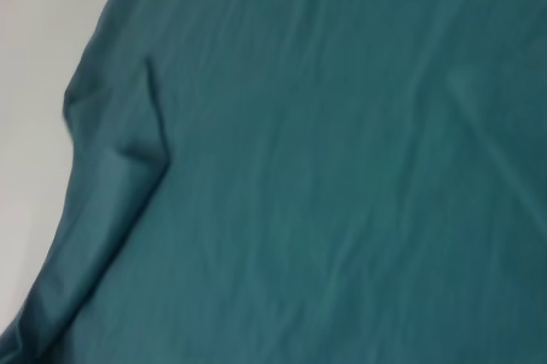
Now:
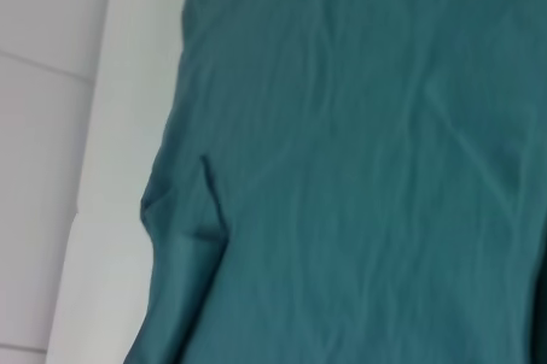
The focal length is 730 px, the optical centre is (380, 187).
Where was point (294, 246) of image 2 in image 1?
[253, 197]
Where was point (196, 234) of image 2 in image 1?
[131, 150]
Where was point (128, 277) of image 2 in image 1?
[37, 170]
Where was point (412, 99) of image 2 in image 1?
[424, 73]
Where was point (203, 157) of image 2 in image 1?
[147, 60]
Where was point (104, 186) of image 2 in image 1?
[14, 55]
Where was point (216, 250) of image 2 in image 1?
[154, 174]
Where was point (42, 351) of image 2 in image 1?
out of view
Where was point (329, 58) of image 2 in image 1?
out of view
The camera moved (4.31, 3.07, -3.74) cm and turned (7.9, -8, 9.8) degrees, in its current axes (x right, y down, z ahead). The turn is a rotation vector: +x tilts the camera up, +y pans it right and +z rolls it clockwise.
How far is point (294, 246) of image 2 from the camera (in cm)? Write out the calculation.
In image 1: (253, 197)
Lens distortion: small
Corrected for the turn = (253, 197) rotated by (-7.9, 8, -9.8) degrees = (367, 310)
Shift in x = 367 − 294 = 73 px
Pixels from centre = 367 − 380 = -13 px
Depth = (focal length × move right − pixels from centre × move ahead) / shift = (730 × 4.31 − (-13) × (-3.74)) / 73 = (3146.3 − 48.62) / 73 = 3097.68 / 73 = 42.4 cm
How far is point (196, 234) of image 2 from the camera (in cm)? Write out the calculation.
In image 1: (131, 150)
Lens distortion: small
Corrected for the turn = (131, 150) rotated by (-7.9, 8, -9.8) degrees = (245, 283)
Shift in x = 245 − 196 = 49 px
Pixels from centre = 245 − 380 = -135 px
Depth = (focal length × move right − pixels from centre × move ahead) / shift = (730 × 4.31 − (-135) × (-3.74)) / 49 = (3146.3 − 504.9) / 49 = 2641.4 / 49 = 53.9 cm
